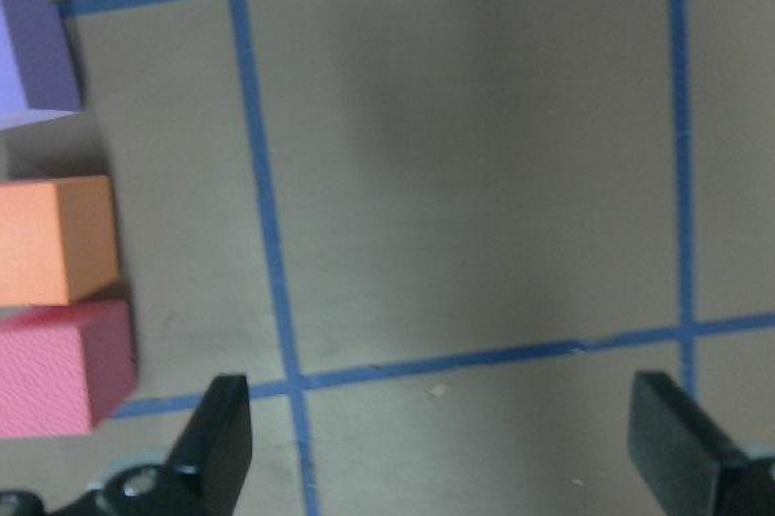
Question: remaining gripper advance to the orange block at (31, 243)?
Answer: 0.155 m

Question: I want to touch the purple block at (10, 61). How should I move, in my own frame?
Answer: left 0.190 m, up 0.089 m, forward 0.146 m

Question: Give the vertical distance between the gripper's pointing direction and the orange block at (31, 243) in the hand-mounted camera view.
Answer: up 0.002 m

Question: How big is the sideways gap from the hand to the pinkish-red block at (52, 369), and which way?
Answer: left 0.181 m

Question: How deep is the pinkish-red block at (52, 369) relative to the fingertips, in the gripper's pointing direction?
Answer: 0.136 m

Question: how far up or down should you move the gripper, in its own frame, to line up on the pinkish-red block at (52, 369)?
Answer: down 0.057 m

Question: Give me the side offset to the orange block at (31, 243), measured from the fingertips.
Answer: left 0.195 m

